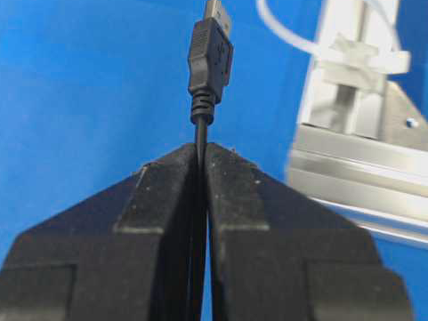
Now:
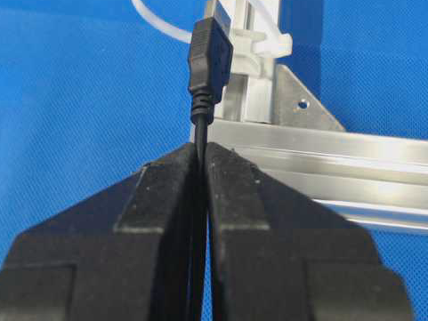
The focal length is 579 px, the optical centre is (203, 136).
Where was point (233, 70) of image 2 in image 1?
[342, 81]
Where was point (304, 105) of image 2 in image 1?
[411, 124]
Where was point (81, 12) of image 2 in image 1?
[189, 6]
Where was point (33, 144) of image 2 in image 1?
[132, 131]
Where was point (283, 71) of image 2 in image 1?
[391, 88]
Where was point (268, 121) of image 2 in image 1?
[374, 137]
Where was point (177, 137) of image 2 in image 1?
[274, 141]
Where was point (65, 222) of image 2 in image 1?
on the gripper
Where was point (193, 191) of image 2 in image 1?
on the gripper
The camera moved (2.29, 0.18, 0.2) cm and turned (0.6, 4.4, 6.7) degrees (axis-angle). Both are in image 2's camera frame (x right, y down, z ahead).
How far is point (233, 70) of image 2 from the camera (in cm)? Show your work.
Match in image 1: (342, 81)
Lens distortion: small
Without the rotation = (342, 81) rotated by (-0.6, -4.4, -6.7) degrees = (289, 75)
Shift in x = 289 - 233 = 56 px
Pixels from centre = 289 - 203 = 86 px
Depth = (focal length * move right - pixels from centre * move ahead) / shift = (579 * 2.29 - 86 * 0.2) / 56 = (1325.91 - 17.2) / 56 = 1308.71 / 56 = 23.4 cm
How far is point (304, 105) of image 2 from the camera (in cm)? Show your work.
Match in image 1: (411, 124)
Lens distortion: small
Without the rotation = (411, 124) rotated by (-0.6, -4.4, -6.7) degrees = (360, 109)
Shift in x = 360 - 304 = 56 px
Pixels from centre = 360 - 203 = 157 px
Depth = (focal length * move right - pixels from centre * move ahead) / shift = (579 * 2.29 - 157 * 0.2) / 56 = (1325.91 - 31.4) / 56 = 1294.51 / 56 = 23.1 cm
